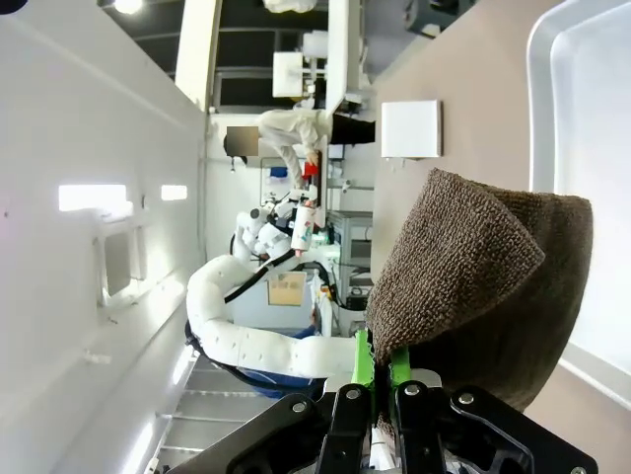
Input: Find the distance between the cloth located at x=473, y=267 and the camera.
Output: 4.1 inches
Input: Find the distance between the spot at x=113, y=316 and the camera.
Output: 107.5 inches
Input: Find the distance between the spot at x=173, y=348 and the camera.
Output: 167.1 inches
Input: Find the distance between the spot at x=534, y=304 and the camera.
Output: 4.9 inches
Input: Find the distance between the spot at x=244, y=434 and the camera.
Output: 3.4 inches
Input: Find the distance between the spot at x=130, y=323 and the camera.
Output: 120.8 inches
